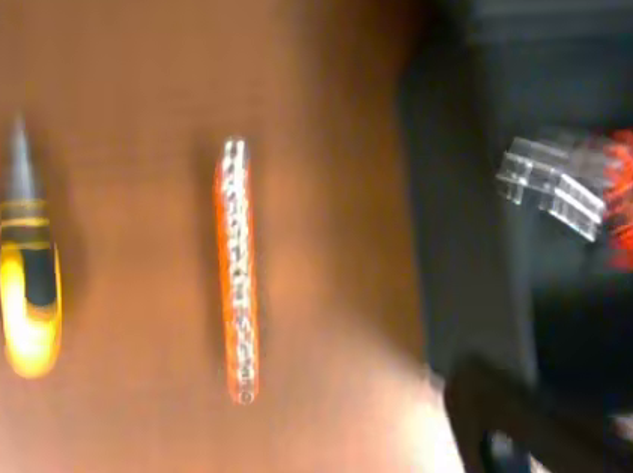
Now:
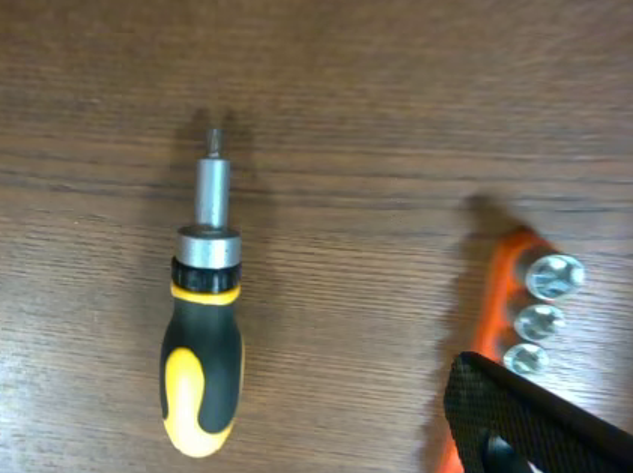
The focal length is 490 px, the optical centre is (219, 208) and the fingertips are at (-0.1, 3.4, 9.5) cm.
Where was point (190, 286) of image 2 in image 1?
[9, 215]
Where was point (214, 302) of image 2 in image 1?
[27, 223]
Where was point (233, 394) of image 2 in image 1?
[51, 291]
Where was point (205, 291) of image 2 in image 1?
[20, 216]
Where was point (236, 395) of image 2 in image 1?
[54, 294]
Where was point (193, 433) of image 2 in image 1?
[23, 325]
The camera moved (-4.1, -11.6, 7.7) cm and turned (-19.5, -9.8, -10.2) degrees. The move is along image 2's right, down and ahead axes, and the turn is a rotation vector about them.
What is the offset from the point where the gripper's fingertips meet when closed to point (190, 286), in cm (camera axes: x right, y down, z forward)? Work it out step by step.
In image 1: (9, 215)
Lens distortion: small
Without the rotation = (9, 215) rotated by (19.5, 9.8, 10.2) degrees = (109, 16)
Shift in y = 16 - 286 = -270 px
Pixels from centre = 16 - 208 = -192 px
Depth = (focal length * move down - pixels from centre * move ahead) / shift = (490 * (-11.6) - (-192) * 7.7) / (-270) = (-5684 - (-1478.4)) / (-270) = -4205.6 / (-270) = 15.6 cm
Right of the camera = (x - centre x) * depth / focal length = (190 - 219) * 15.6 / 490 = -0.9 cm
Down from the camera = (y - centre y) * depth / focal length = (286 - 208) * 15.6 / 490 = 2.5 cm
Offset = (right, down, depth) - fingertips = (-0.9, 2.5, 15.6) - (-0.1, 3.4, 9.5) = (-0.8, -0.9, 6.1) cm
If I closed now, would that point be between the fingertips? no
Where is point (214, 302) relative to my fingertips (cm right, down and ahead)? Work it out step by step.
In image 1: (27, 223)
Lens distortion: small
Without the rotation = (27, 223) rotated by (19.5, 9.8, 10.2) degrees = (126, 27)
Shift in y = 27 - 302 = -275 px
Pixels from centre = 27 - 208 = -181 px
Depth = (focal length * move down - pixels from centre * move ahead) / shift = (490 * (-11.6) - (-181) * 7.7) / (-275) = (-5684 - (-1393.7)) / (-275) = -4290.3 / (-275) = 15.6 cm
Right of the camera = (x - centre x) * depth / focal length = (214 - 219) * 15.6 / 490 = -0.2 cm
Down from the camera = (y - centre y) * depth / focal length = (302 - 208) * 15.6 / 490 = 3.0 cm
Offset = (right, down, depth) - fingertips = (-0.2, 3.0, 15.6) - (-0.1, 3.4, 9.5) = (-0.1, -0.4, 6.1) cm
If I closed now, would that point be between the fingertips? no
